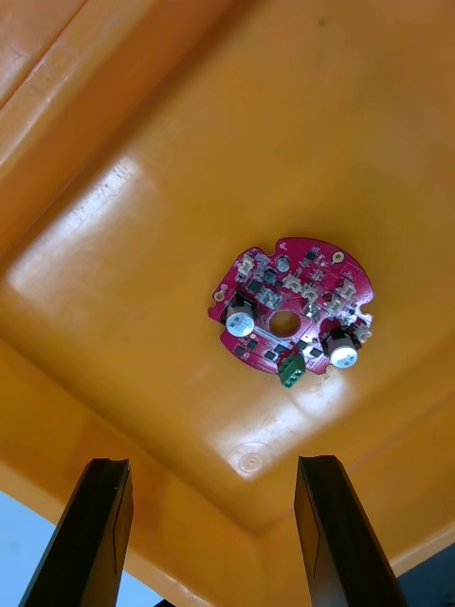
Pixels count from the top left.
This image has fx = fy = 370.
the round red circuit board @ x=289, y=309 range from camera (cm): 21.7
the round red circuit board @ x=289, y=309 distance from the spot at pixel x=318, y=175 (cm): 7.6
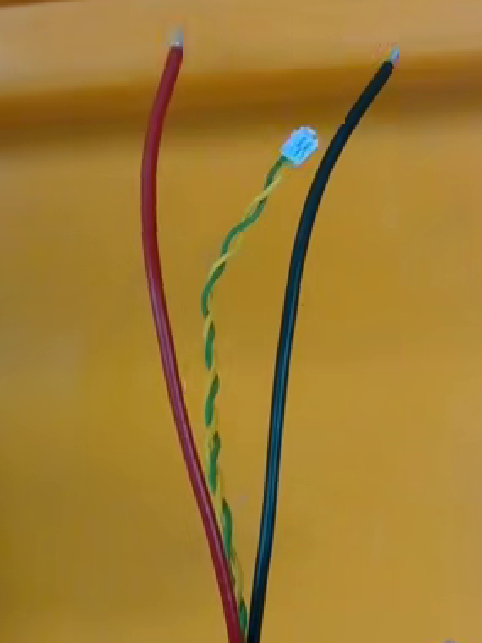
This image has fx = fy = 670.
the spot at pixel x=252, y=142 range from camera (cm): 19.8
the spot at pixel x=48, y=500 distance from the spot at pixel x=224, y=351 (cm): 9.0
